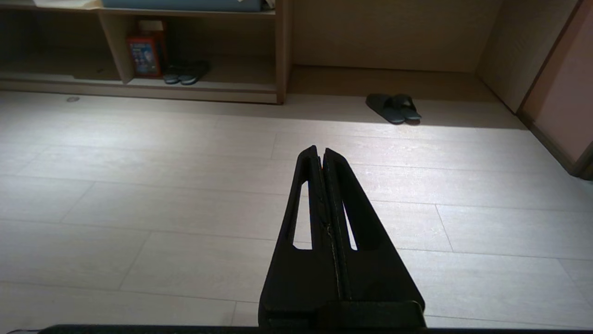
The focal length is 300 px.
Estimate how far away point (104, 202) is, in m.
1.015
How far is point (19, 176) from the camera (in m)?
1.097
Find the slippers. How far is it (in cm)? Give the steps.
Position in the image: (392, 111)
Opposite edges: (370, 109), (416, 109)
Apparent size = 416 − 370 = 46 px
True size ≈ 22.4 cm
Depth = focal length × true size ÷ apparent size = 300 × 22.4 ÷ 46 = 146.1 cm
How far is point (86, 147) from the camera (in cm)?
123.5
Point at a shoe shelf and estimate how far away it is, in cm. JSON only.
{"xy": [222, 94], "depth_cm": 153.2}
